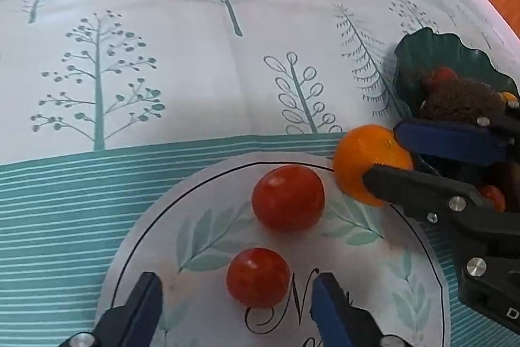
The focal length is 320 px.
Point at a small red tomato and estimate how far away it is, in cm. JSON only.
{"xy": [259, 272], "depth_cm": 13.3}
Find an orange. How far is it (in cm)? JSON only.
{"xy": [369, 144], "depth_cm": 15.4}
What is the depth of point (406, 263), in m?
0.169
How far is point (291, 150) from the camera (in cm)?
18.3
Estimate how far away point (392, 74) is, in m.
0.228
